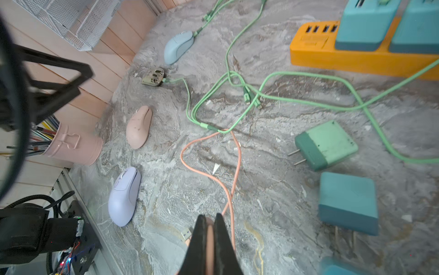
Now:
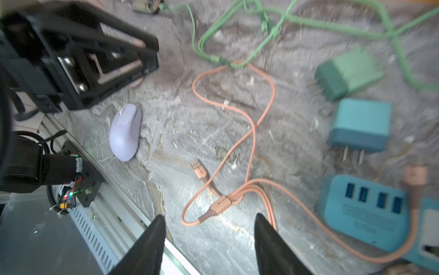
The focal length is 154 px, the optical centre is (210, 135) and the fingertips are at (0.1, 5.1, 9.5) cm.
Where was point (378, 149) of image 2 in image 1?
[371, 233]
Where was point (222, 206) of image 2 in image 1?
out of view
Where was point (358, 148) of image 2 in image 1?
[350, 228]
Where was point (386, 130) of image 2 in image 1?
[375, 211]
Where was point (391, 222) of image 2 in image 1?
out of view
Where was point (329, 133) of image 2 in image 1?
[318, 206]
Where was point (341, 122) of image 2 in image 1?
[326, 198]
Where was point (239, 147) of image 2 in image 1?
[229, 216]
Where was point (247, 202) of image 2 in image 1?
out of view
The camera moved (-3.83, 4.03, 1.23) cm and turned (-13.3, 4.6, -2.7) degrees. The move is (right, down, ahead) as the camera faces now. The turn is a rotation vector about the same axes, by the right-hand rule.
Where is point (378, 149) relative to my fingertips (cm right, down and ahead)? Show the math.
Same point in image 1: (371, 233)
Lens distortion: small
Without the rotation = (371, 233) rotated by (13.3, -4.6, 2.7) degrees = (329, 190)
Disparity in x = 329 - 378 = -49 px
Pixels from centre = 329 - 210 = 119 px
Depth = (focal length · move right - pixels from centre · move ahead) / disparity = (154 · (-3.83) - 119 · 1.23) / (-49) = (-589.82 - 146.37) / (-49) = -736.19 / (-49) = 15.0 cm
Right of the camera ≈ 16.5 cm
Down from the camera ≈ 1.3 cm
Offset = (right, down, depth) - fingertips = (16.5, 1.3, 15.0) - (0.1, 5.1, 9.5) = (16.4, -3.8, 5.5) cm
Between the fingers? no
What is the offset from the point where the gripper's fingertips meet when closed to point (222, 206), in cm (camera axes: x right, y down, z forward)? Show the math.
Same point in image 1: out of view, so can't triangulate
Estimated depth ≈ 18.2 cm
Right of the camera ≈ 1.4 cm
Down from the camera ≈ 7.8 cm
Offset = (right, down, depth) - fingertips = (1.4, 7.8, 18.2) - (0.1, 5.1, 9.5) = (1.3, 2.7, 8.7) cm
Between the fingers? no
